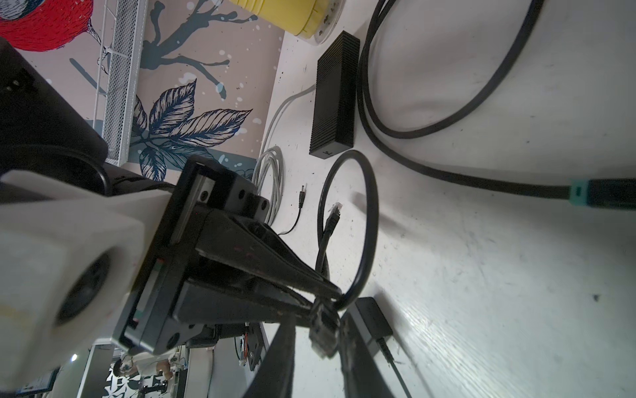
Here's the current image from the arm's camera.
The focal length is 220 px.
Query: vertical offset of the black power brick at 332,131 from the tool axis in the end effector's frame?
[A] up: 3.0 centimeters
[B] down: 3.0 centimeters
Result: A
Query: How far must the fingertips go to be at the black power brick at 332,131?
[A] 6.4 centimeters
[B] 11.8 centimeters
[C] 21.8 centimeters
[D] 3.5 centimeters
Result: C
